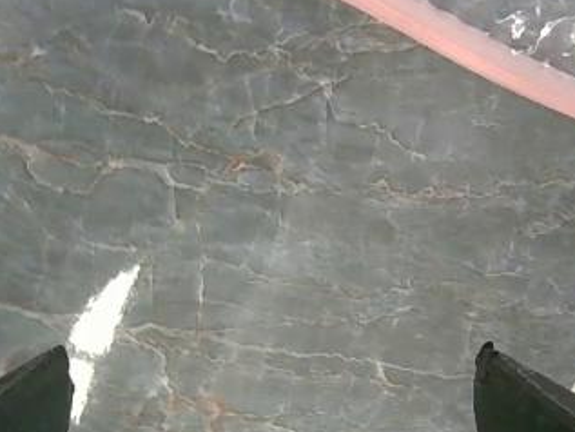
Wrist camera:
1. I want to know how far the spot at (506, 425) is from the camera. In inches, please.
5.0 in
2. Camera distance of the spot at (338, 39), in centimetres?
31.9 cm
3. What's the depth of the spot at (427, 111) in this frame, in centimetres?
33.3 cm
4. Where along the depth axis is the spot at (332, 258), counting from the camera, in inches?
13.4 in
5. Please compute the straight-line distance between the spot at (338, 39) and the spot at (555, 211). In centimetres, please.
14.0 cm
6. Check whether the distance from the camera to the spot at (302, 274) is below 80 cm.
Yes
